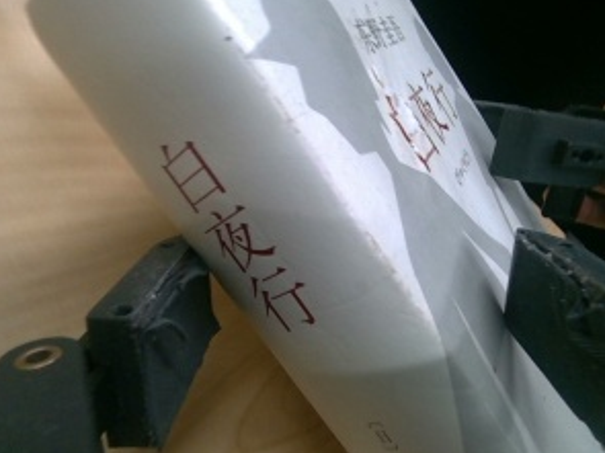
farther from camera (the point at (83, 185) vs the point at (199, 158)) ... The point at (83, 185).
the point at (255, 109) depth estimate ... 2.7 inches.
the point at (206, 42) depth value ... 2.6 inches.
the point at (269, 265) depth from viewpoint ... 3.0 inches.
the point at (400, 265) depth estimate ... 2.9 inches.
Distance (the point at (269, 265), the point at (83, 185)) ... 4.1 inches.
